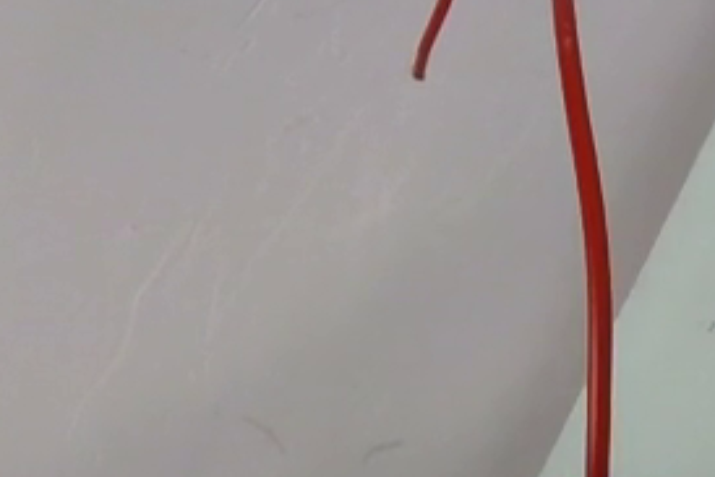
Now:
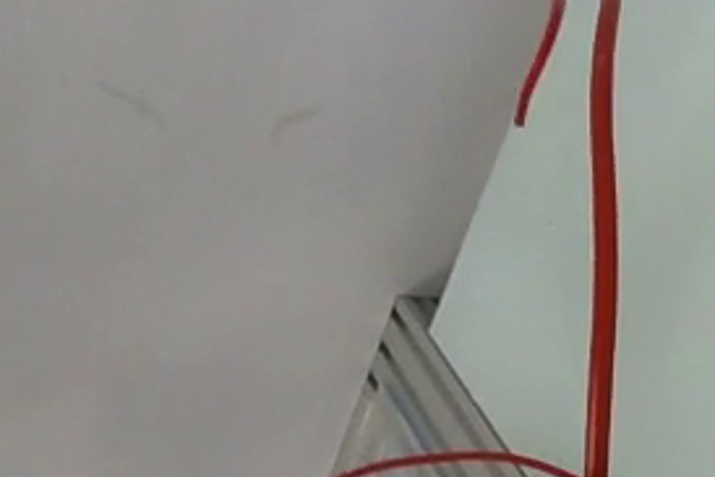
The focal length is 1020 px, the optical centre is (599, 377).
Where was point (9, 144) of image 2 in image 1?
[169, 460]
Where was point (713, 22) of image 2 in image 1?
[713, 391]
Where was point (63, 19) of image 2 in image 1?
[231, 372]
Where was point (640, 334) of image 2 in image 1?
out of view
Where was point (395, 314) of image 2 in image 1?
out of view
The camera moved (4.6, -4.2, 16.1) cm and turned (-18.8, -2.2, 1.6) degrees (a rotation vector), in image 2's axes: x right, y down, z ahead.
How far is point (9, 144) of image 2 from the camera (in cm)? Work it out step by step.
Same point in image 1: (169, 460)
Lens distortion: small
Without the rotation = (169, 460) rotated by (18.8, 2.2, -1.6) degrees = (202, 133)
Parallax in x = 202 - 9 = 193 px
Pixels from centre = 202 - 599 = -397 px
Depth = (focal length * move right - pixels from centre * move ahead) / parallax = (1020 * 4.6 - (-397) * 16.1) / 193 = (4692 - (-6391.7)) / 193 = 11083.7 / 193 = 57.4 cm
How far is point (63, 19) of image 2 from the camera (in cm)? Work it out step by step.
Same point in image 1: (231, 372)
Lens distortion: small
Without the rotation = (231, 372) rotated by (18.8, 2.2, -1.6) degrees = (251, 37)
Parallax in x = 251 - 63 = 188 px
Pixels from centre = 251 - 599 = -348 px
Depth = (focal length * move right - pixels from centre * move ahead) / parallax = (1020 * 4.6 - (-348) * 16.1) / 188 = (4692 - (-5602.8)) / 188 = 10294.8 / 188 = 54.8 cm
